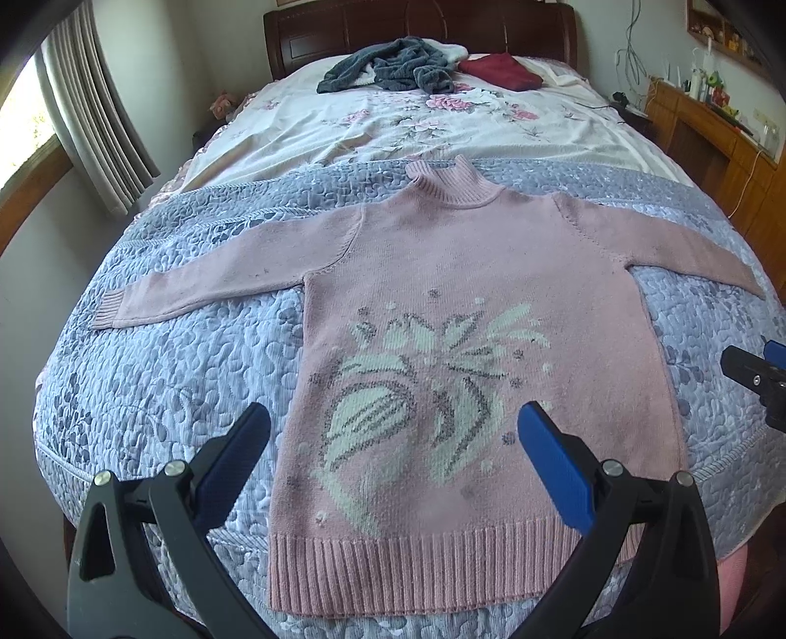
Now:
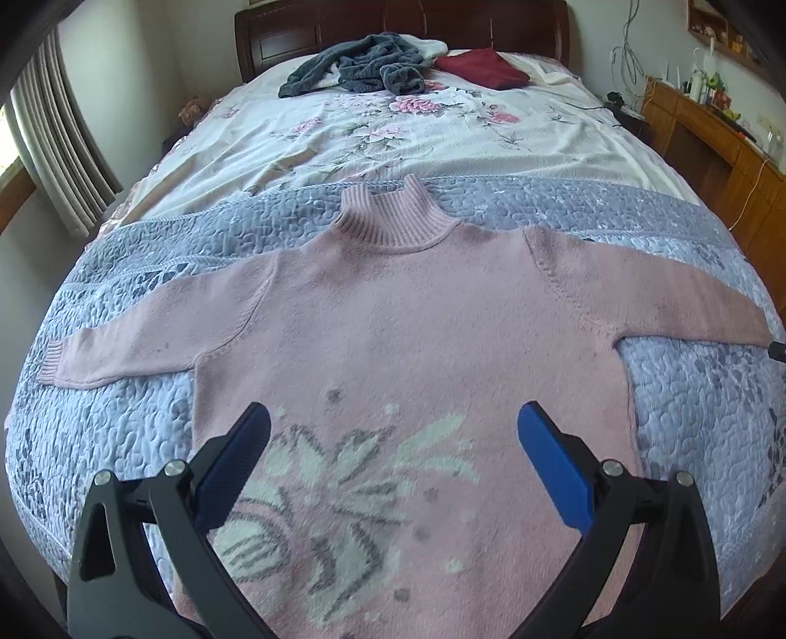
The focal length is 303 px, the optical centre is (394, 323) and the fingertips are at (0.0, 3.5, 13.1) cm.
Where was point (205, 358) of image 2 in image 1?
[314, 274]
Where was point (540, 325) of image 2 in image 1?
[572, 253]
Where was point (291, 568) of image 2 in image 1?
[417, 421]
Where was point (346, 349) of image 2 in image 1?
[435, 266]
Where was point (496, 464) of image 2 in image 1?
[559, 335]
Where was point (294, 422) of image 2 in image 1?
[405, 311]
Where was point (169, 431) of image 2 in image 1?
[277, 333]
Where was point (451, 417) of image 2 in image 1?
[522, 306]
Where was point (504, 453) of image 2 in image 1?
[563, 328]
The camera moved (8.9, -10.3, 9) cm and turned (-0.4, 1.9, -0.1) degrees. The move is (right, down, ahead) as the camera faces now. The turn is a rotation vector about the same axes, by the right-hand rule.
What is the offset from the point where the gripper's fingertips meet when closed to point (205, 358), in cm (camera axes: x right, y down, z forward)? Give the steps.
Match in image 1: (314, 274)
Lens distortion: too large to triangulate
Estimated depth: about 28.0 cm
Right of the camera: about -20.5 cm
Down from the camera: about 3.8 cm
From the fingertips = (right, down, depth) - fingertips = (-20.5, 3.8, 28.0) - (0.0, 3.5, 13.1) = (-20.5, 0.3, 14.9) cm
Between the fingers? no
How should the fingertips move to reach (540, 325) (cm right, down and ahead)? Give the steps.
Match in image 1: (572, 253)
Lens distortion: too large to triangulate
Estimated depth: about 28.9 cm
Right of the camera: about 15.2 cm
Down from the camera: about 0.2 cm
From the fingertips = (right, down, depth) - fingertips = (15.2, 0.2, 28.9) - (0.0, 3.5, 13.1) = (15.2, -3.3, 15.8) cm
Between the fingers? no
